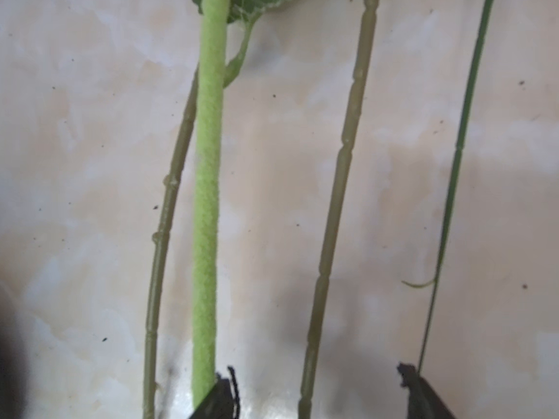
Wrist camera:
<question>Checking: how far is the point at (428, 131) from my camera right now in mm? Reply in plain English.</question>
<answer>107 mm or so.</answer>
<question>Compute the depth of the green stem at (326, 250) in camera coordinates. Measure in mm. Reply in plain English.</question>
<answer>That's 116 mm.</answer>
<question>which is deeper the point at (551, 296) or the point at (46, 143)
Reply in plain English.</question>
<answer>The more distant is the point at (46, 143).</answer>
<question>i need the depth for the point at (274, 225)
Measure in mm. Reply in plain English.</question>
<answer>It's about 123 mm away.</answer>
<question>What distance is there between the point at (274, 225) and the green stem at (326, 250) in mm? Reply in plain English.</question>
<answer>Roughly 22 mm.</answer>
<question>Please give distance of the point at (536, 165) from the point at (452, 234). Measure in mm. Reply in plain English.</question>
<answer>The distance is about 34 mm.</answer>
